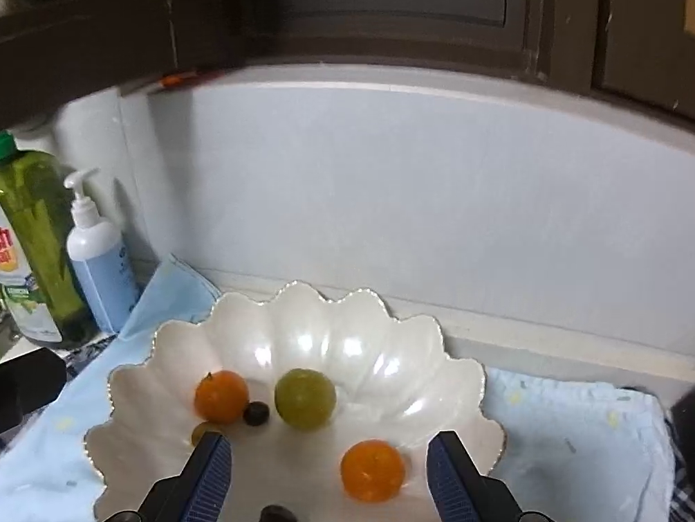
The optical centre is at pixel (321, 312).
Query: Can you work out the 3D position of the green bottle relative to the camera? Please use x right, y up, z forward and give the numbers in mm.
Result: (-297, 119, 314)
